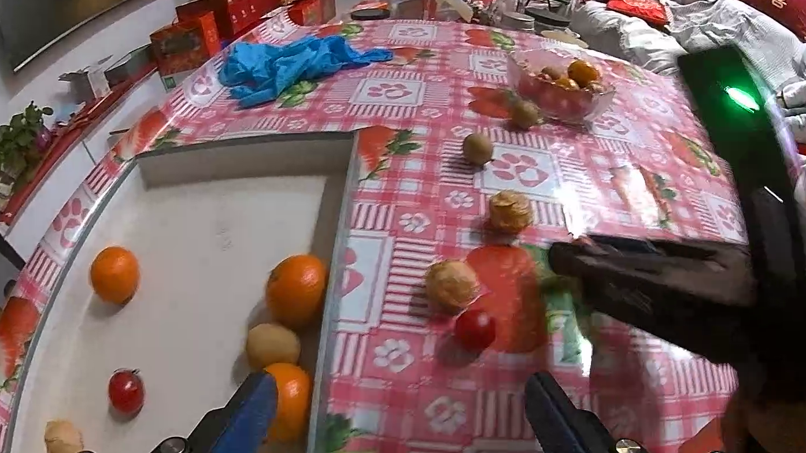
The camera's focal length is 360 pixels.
If x-coordinates increased from the right edge toward the left edge, would the cherry tomato at column 475, row 326 have a lower x-coordinate than the small glossy red tomato at column 125, row 386?
=> yes
If the tray at column 209, row 217 were shoved to the left across the picture, would it head toward the middle or the edge?
=> the edge
To widen the gap between the cherry tomato at column 475, row 326 and the small glossy red tomato at column 125, row 386, which way in the picture should the cherry tomato at column 475, row 326 be slid, left or right?
=> right
